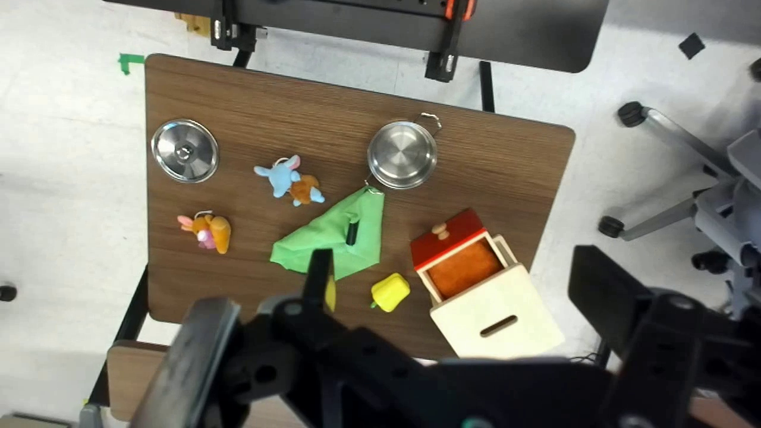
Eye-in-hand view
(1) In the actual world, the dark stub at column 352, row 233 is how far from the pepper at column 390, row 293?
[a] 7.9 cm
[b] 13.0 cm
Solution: b
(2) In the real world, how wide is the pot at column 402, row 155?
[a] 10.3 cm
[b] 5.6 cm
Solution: a
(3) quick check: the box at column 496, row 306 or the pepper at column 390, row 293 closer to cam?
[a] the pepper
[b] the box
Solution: b
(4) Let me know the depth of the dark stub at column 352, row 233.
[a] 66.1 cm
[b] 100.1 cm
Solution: a
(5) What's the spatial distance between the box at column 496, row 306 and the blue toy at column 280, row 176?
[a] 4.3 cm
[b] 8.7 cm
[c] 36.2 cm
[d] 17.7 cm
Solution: c
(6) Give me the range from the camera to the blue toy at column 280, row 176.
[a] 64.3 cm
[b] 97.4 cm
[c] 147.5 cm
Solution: a
